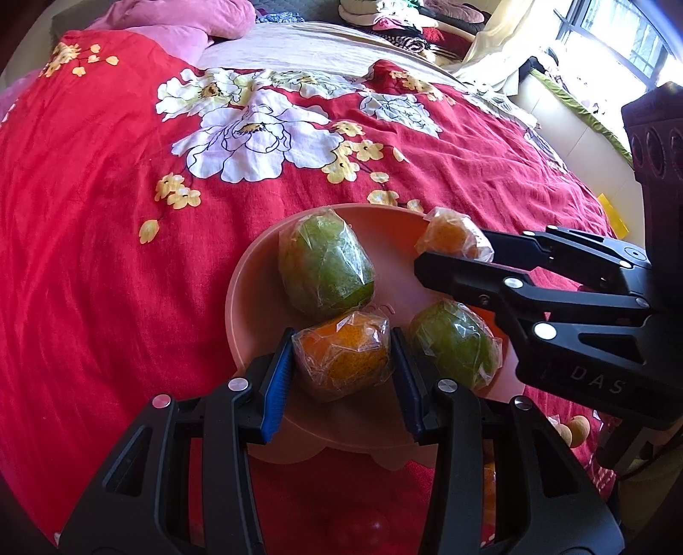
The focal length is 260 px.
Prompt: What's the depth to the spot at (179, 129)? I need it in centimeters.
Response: Somewhere near 19.7 centimeters.

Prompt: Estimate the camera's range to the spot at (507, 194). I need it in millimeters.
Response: Maybe 227 millimeters.

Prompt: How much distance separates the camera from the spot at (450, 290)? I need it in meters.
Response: The depth is 0.104 meters.

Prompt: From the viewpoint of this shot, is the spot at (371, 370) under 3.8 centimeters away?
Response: Nope.

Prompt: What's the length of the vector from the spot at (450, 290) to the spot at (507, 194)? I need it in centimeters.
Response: My estimate is 19.9 centimeters.

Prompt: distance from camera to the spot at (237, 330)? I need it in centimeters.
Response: The spot at (237, 330) sits about 10.8 centimeters away.

